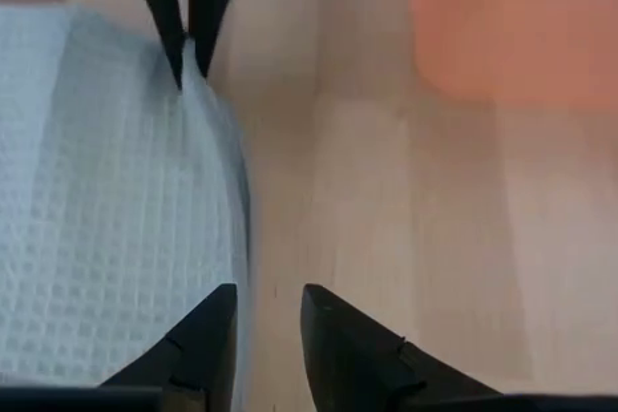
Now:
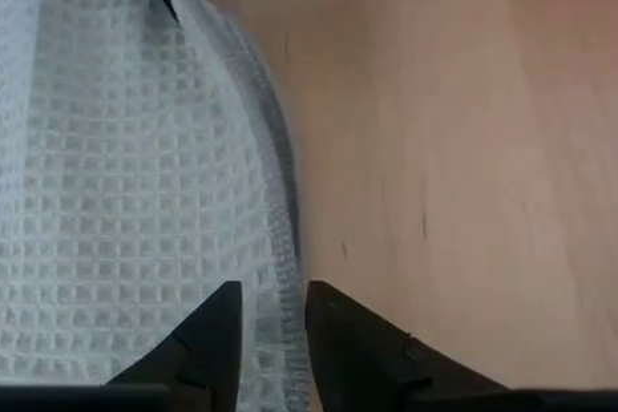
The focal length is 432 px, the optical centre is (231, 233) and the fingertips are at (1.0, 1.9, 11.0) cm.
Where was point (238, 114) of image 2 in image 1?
[214, 177]
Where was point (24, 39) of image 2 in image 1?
[44, 72]
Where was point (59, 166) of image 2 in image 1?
[64, 185]
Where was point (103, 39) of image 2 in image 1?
[112, 87]
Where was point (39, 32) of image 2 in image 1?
[59, 71]
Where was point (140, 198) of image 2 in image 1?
[128, 222]
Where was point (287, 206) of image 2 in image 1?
[245, 246]
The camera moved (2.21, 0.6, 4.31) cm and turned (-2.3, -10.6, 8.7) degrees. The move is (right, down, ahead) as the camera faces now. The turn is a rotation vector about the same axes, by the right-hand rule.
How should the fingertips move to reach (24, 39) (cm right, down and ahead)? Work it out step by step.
In image 1: (44, 72)
Lens distortion: small
Corrected for the turn = (44, 72) rotated by (2.3, 10.6, -8.7) degrees = (109, 86)
Disparity in x = 109 - 24 = 85 px
Pixels from centre = 109 - 231 = -122 px
Depth = (focal length * move right - pixels from centre * move ahead) / disparity = (432 * 2.21 - (-122) * 4.31) / 85 = (954.72 - (-525.82)) / 85 = 1480.54 / 85 = 17.4 cm
Right of the camera = (x - centre x) * depth / focal length = (24 - 231) * 17.4 / 432 = -8.3 cm
Down from the camera = (y - centre y) * depth / focal length = (39 - 233) * 17.4 / 432 = -7.8 cm
From the fingertips = (right, down, depth) - fingertips = (-8.3, -7.8, 17.4) - (1.0, 1.9, 11.0) = (-9.3, -9.7, 6.4) cm
Between the fingers? no
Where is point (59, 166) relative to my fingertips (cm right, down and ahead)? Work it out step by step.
In image 1: (64, 185)
Lens distortion: small
Corrected for the turn = (64, 185) rotated by (2.3, 10.6, -8.7) degrees = (144, 189)
Disparity in x = 144 - 59 = 85 px
Pixels from centre = 144 - 231 = -87 px
Depth = (focal length * move right - pixels from centre * move ahead) / disparity = (432 * 2.21 - (-87) * 4.31) / 85 = (954.72 - (-374.97)) / 85 = 1329.69 / 85 = 15.6 cm
Right of the camera = (x - centre x) * depth / focal length = (59 - 231) * 15.6 / 432 = -6.2 cm
Down from the camera = (y - centre y) * depth / focal length = (166 - 233) * 15.6 / 432 = -2.4 cm
From the fingertips = (right, down, depth) - fingertips = (-6.2, -2.4, 15.6) - (1.0, 1.9, 11.0) = (-7.2, -4.3, 4.6) cm
Between the fingers? no
